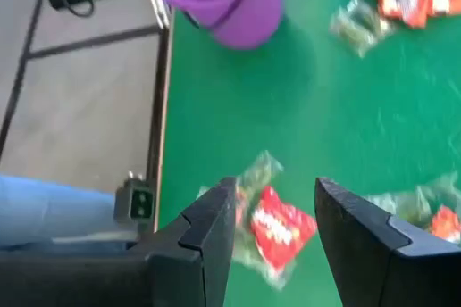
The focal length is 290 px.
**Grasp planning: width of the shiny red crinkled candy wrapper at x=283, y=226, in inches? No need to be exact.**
3 in.

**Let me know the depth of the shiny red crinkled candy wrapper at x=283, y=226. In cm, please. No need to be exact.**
34 cm.

